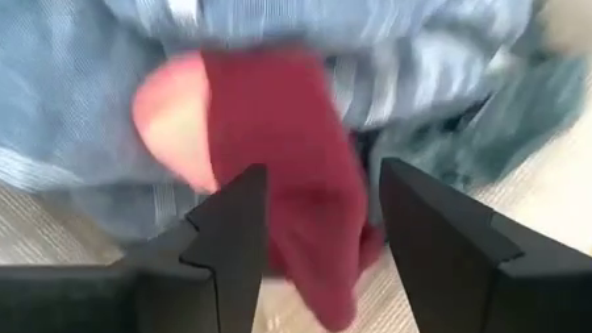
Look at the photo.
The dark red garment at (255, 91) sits 41 millimeters from the gripper's fingertips.
